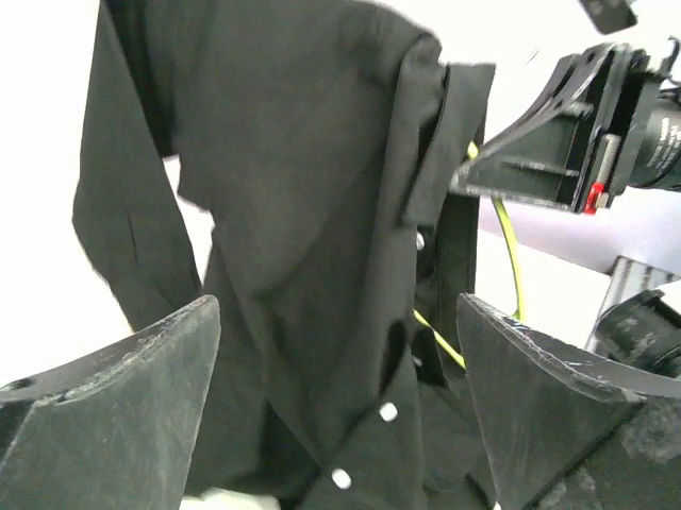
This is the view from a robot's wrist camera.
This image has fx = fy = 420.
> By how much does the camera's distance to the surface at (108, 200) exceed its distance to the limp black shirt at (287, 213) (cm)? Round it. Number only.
5
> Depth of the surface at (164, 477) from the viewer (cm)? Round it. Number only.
10
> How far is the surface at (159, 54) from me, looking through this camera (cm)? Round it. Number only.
29
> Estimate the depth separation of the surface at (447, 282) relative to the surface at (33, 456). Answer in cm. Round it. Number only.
29
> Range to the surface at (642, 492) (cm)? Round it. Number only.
6
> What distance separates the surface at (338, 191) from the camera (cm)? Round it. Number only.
28
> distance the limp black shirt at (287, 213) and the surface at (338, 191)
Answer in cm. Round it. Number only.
4
